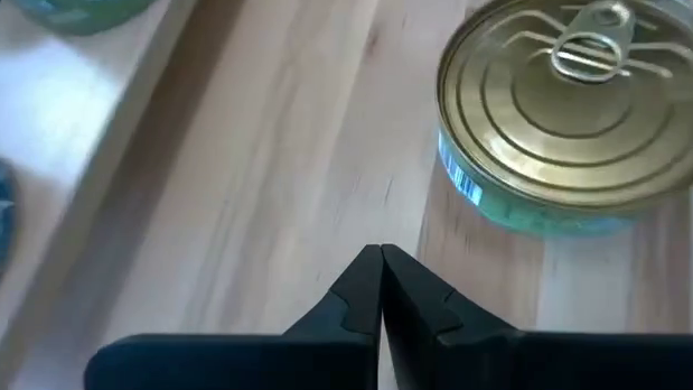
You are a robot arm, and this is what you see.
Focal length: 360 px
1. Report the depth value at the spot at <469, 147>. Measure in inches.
Its depth is about 4.3 in.
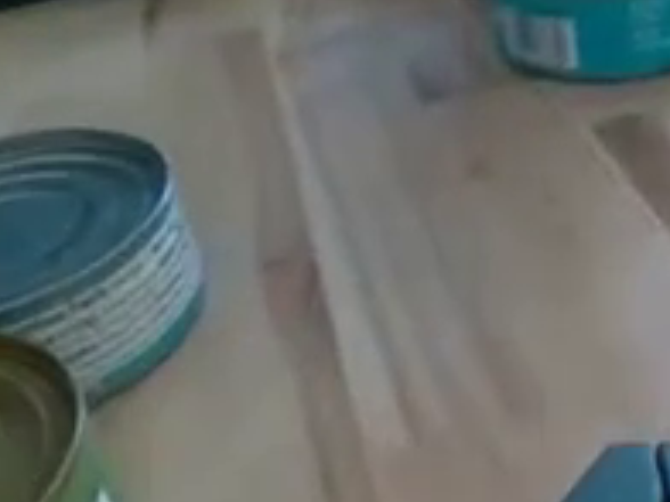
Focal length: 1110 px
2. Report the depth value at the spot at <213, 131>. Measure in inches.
Its depth is about 14.9 in.
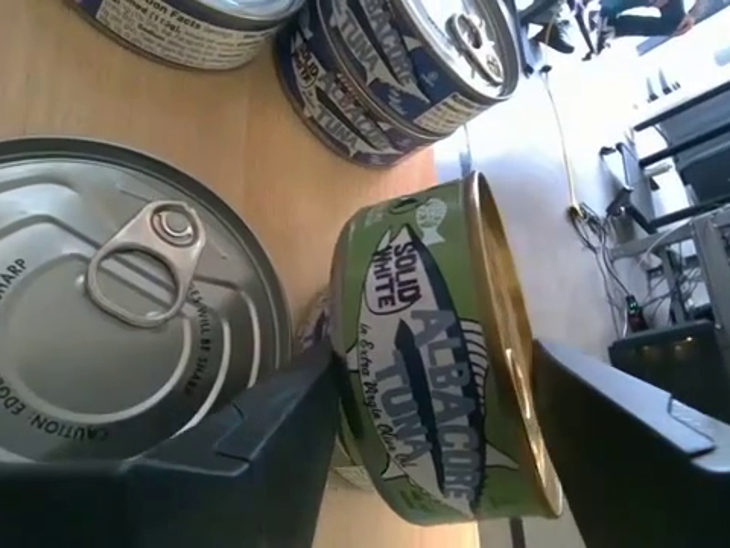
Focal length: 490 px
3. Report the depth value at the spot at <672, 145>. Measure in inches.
Its depth is about 127.0 in.
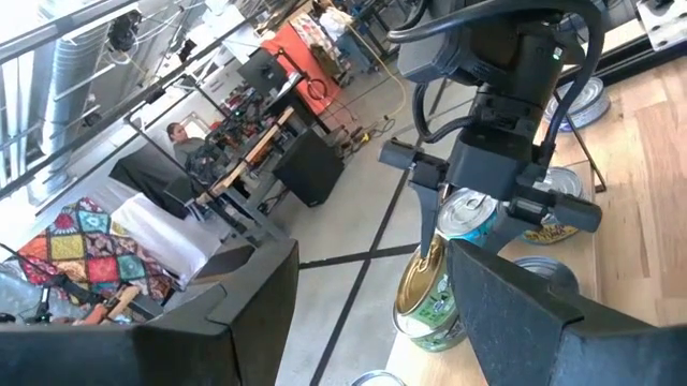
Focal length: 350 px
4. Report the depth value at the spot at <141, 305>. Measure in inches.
Its depth is about 108.2 in.
